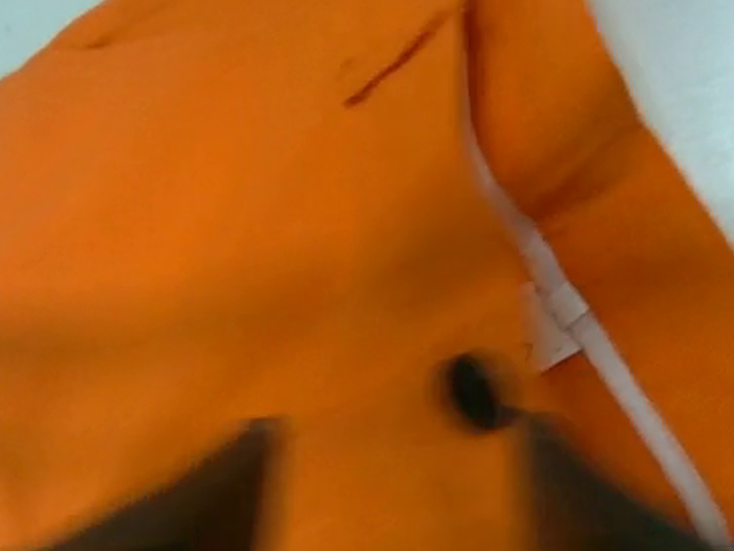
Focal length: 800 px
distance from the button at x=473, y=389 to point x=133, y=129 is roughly 0.17 m
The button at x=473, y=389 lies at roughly 0.23 m from the camera.
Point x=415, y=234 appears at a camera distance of 0.24 m.
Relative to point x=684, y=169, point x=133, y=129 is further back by 0.10 m.
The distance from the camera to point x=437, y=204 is 0.24 m.
